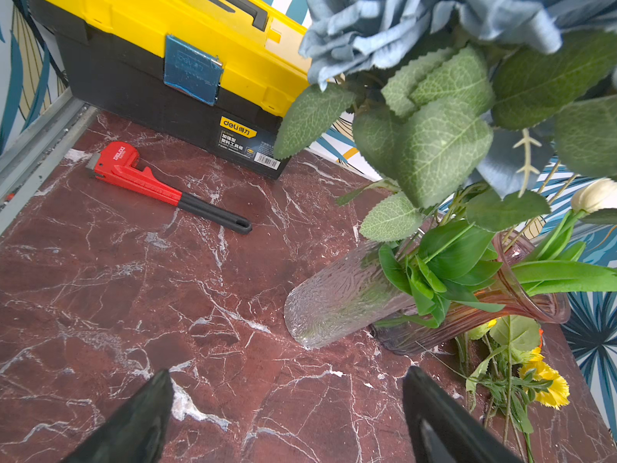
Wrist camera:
Estimate depth: the spot at pixel [550, 28]. Measure in centimeters. Somewhere near 9 centimeters.
Estimate depth: the spot at pixel [354, 26]. Measure in centimeters. Somewhere near 12 centimeters.
Estimate depth: the spot at pixel [349, 38]. Measure in centimeters. Somewhere near 12 centimeters.
Estimate depth: the spot at pixel [1, 426]. Measure in centimeters. Somewhere near 20 centimeters.
Estimate depth: the spot at pixel [454, 270]. Measure in centimeters. Somewhere near 22 centimeters.
Estimate depth: the spot at pixel [544, 293]. Measure in centimeters. Somewhere near 31 centimeters.
